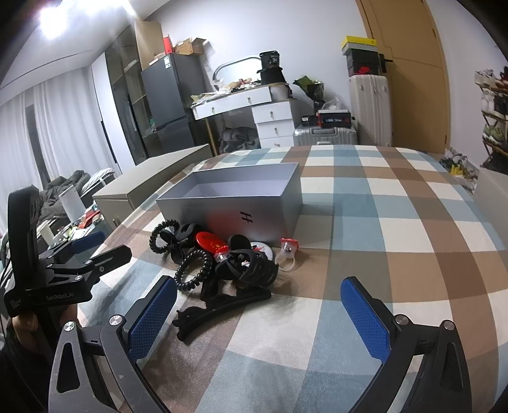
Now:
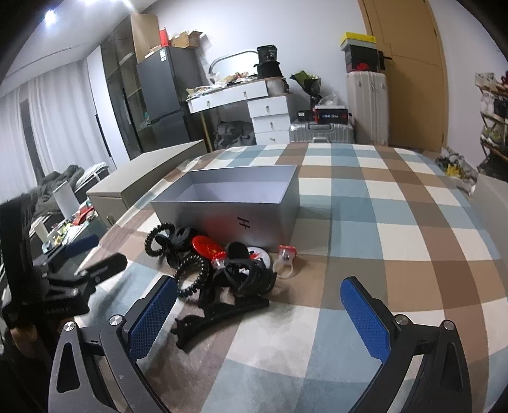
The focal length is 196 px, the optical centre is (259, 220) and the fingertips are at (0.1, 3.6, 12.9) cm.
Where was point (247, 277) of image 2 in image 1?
[249, 267]
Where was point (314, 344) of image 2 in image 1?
[317, 336]
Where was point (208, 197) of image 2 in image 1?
[211, 194]
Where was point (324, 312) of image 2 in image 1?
[326, 304]
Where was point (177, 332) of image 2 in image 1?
[179, 324]
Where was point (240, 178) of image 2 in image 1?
[243, 177]
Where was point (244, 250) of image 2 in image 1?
[247, 243]
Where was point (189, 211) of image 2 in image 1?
[193, 208]
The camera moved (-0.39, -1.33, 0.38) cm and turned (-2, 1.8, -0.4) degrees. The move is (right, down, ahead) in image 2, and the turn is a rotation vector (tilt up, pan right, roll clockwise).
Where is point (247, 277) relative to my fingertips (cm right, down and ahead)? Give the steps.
Same point in image 1: (249, 267)
Lens distortion: small
Corrected for the turn = (249, 267) rotated by (2, -1.8, 0.4) degrees = (243, 260)
Shift in y = 260 - 277 = -17 px
Pixels from centre = 260 - 220 = 40 px
Depth = (focal length × move down - pixels from centre × move ahead) / shift = (196 × (-1.33) - 40 × 0.38) / (-17) = (-260.68 - 15.2) / (-17) = -275.88 / (-17) = 16.2 cm
Right of the camera = (x - centre x) × depth / focal length = (247 - 259) × 16.2 / 196 = -1.0 cm
Down from the camera = (y - centre y) × depth / focal length = (277 - 220) × 16.2 / 196 = 4.7 cm
From the fingertips = (right, down, depth) - fingertips = (-1.0, 4.7, 16.2) - (0.1, 3.6, 12.9) = (-1.1, 1.1, 3.3) cm
Would closing now pinch that exact spot? no
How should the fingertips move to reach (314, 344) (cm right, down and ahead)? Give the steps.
Same point in image 1: (317, 336)
Lens distortion: too large to triangulate
Depth by eye ≈ 12.7 cm
Right of the camera ≈ 4.3 cm
Down from the camera ≈ 9.7 cm
From the fingertips = (right, down, depth) - fingertips = (4.3, 9.7, 12.7) - (0.1, 3.6, 12.9) = (4.2, 6.1, -0.2) cm
Would closing now pinch that exact spot? no
